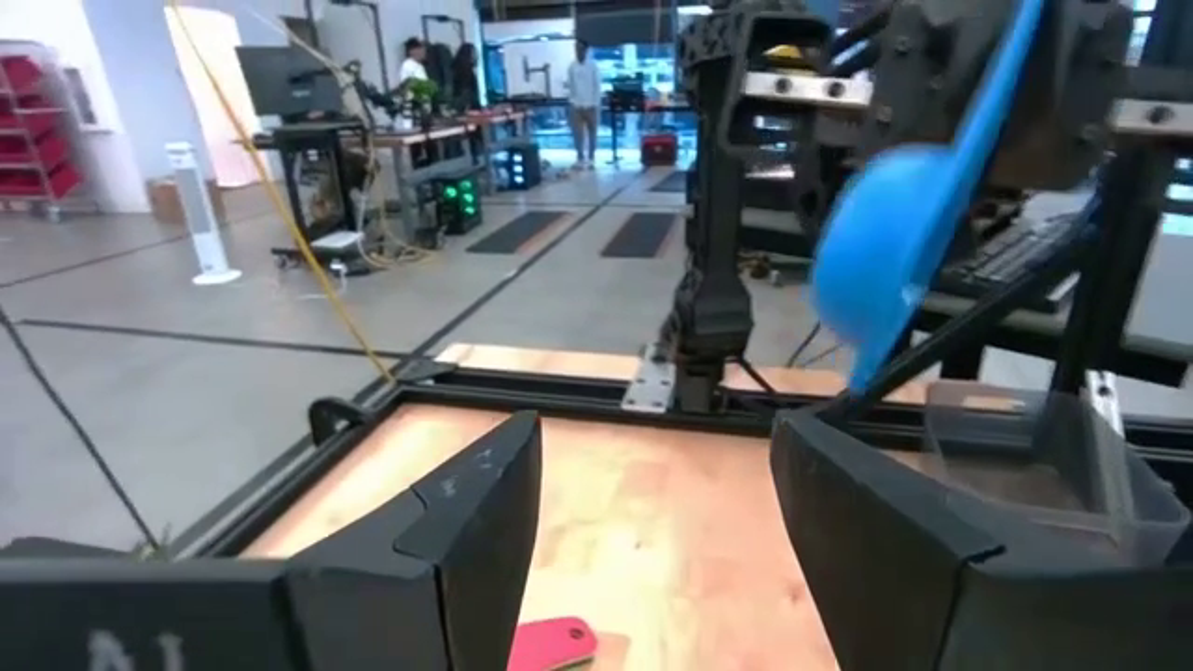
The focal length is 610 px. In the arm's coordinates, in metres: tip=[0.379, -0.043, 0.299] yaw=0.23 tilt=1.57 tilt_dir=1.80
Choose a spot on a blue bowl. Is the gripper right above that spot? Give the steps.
Blue bowl: at (891, 235)
Spot straight below the gripper: below the image
Error right in the image: about 0.059 m
Error up in the image: about 0.046 m
Image right, in the arm's axes = (cos(yaw), sin(yaw)) = (cos(0.23), sin(0.23)) = (0.974, 0.228)
Image up, in the arm's axes = (-sin(yaw), cos(yaw)) = (-0.228, 0.974)
Move = error right * image right + error up * image up = 0.059 * (0.974, 0.228) + 0.046 * (-0.228, 0.974) = (0.047, 0.058) m
Goal = tip + move = (0.379, -0.043) + (0.047, 0.058) = (0.426, 0.015) m
Distance to move = sqrt(0.047^2 + 0.058^2) = 0.075 m
Lined up (within 0.02 m)? 0.075 >= 0.02, so no
